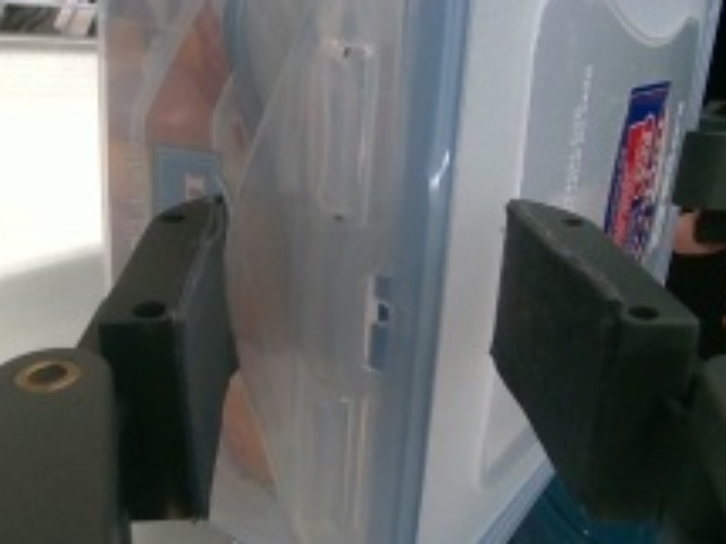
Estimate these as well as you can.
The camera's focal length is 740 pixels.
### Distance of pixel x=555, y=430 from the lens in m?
~0.098 m

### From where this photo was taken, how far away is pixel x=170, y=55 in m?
~0.148 m

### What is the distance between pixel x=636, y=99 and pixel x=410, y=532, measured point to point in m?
~0.147 m

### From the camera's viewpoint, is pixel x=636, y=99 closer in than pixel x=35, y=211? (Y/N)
Y

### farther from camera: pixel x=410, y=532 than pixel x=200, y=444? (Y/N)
Y

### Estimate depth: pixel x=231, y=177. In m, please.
~0.144 m

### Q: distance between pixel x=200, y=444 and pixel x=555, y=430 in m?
~0.046 m

